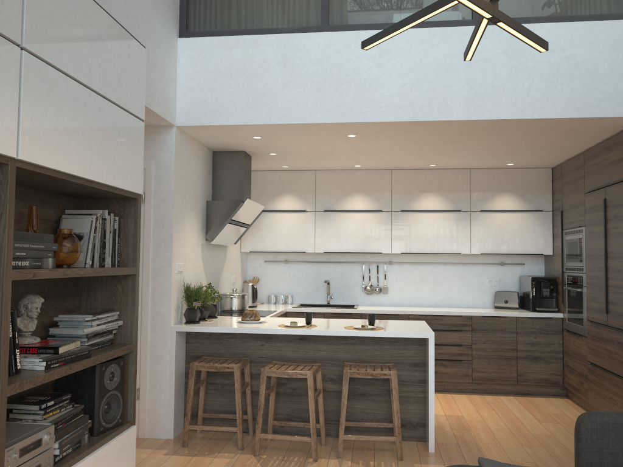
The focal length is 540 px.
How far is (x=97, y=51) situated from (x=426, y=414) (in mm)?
3292

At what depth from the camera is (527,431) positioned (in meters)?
4.36

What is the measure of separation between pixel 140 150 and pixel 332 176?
11.6 ft

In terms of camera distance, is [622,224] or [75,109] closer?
[75,109]

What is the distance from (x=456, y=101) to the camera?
3958 millimetres

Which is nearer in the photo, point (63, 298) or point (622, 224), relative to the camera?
point (63, 298)

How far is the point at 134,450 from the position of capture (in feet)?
9.01

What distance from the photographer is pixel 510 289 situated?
615cm

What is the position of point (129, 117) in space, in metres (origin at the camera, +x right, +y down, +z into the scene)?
(-0.90, -0.58, 2.67)

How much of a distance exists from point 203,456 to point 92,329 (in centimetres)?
167

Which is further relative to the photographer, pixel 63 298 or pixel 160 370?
pixel 160 370

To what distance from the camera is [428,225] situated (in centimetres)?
598

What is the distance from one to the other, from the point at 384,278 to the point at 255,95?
2.99 metres

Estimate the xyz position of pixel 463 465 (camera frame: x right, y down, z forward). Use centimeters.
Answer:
(71, 108, 250)

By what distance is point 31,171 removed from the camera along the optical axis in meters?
1.96

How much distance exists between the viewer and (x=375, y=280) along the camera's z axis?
20.8 ft

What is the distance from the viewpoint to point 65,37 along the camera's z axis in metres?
2.12

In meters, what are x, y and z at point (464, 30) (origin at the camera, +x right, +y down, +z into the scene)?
(1.13, -1.50, 3.98)

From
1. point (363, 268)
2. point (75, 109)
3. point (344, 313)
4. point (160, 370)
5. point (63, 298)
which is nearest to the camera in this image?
point (75, 109)

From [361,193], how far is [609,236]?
101 inches

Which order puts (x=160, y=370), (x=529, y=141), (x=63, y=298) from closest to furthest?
(x=63, y=298)
(x=160, y=370)
(x=529, y=141)

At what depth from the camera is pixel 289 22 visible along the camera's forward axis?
4.19m

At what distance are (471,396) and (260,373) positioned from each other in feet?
8.05
